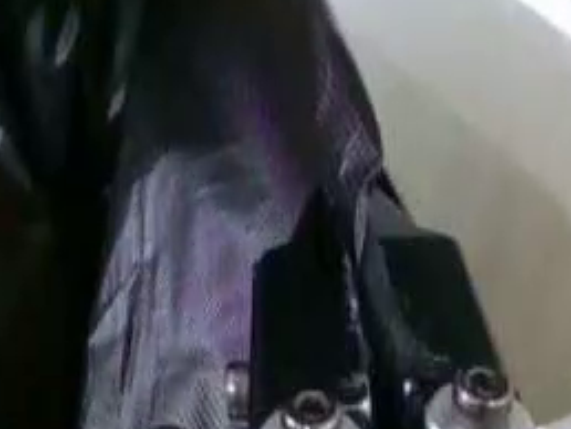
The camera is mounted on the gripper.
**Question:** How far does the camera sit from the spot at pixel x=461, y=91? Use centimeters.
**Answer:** The depth is 22.8 cm.

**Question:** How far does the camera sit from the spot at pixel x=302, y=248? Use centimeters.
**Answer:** The depth is 11.9 cm.

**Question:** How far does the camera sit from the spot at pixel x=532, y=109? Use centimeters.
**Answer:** The depth is 21.6 cm.

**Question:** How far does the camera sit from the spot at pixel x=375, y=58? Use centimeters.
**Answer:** The depth is 23.6 cm.

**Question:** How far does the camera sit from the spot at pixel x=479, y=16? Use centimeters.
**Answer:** The depth is 21.2 cm.

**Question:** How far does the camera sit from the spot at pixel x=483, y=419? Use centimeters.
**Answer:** The depth is 8.8 cm.

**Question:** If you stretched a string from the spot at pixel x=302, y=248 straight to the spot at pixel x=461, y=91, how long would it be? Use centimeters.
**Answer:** Around 12.5 cm, point to point.

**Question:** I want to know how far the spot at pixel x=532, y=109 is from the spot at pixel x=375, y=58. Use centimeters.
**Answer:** Estimated: 5.1 cm.

